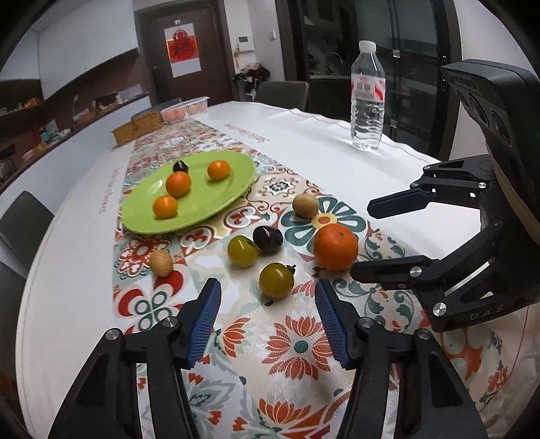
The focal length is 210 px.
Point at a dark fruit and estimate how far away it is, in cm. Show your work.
Position in the image: (267, 238)
Edges: (252, 240), (282, 240)
Size in pixels = 282 - 252 = 30 px
Real size: about 2.7 cm
Distance = focal length * real size / size in pixels = 210 * 2.7 / 30 = 18.9 cm
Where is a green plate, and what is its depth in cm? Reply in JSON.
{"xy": [209, 197], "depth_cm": 27.5}
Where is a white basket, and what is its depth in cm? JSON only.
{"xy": [188, 108], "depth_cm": 81.2}
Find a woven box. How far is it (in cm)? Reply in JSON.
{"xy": [149, 122], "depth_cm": 78.5}
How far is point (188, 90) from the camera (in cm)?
183.5
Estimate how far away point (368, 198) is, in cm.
24.4
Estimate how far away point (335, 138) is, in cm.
41.1
